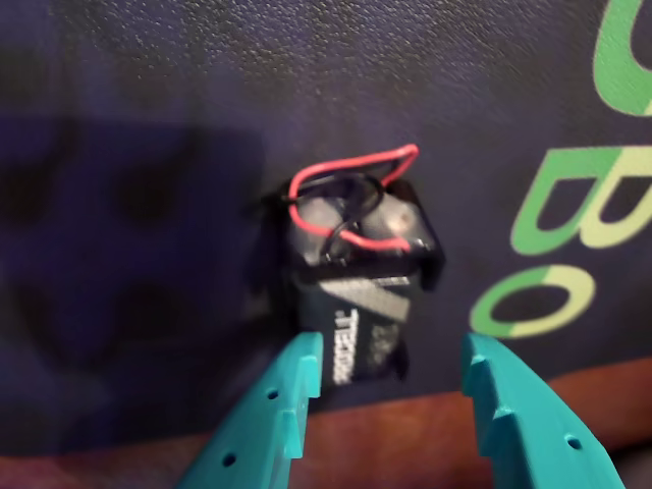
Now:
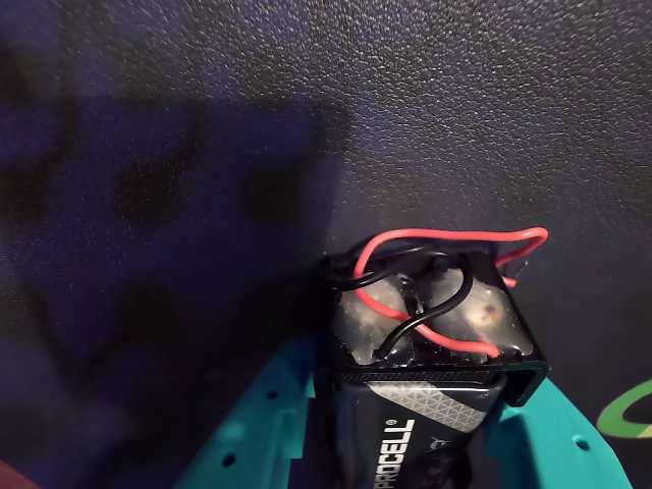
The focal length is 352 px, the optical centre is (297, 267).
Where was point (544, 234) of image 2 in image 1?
moved
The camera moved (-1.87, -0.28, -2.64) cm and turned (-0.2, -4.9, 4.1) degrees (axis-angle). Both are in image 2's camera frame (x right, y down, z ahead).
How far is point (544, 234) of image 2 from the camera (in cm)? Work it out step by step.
Same point in image 1: it moved, so can't triangulate
Depth by eye: about 9.1 cm
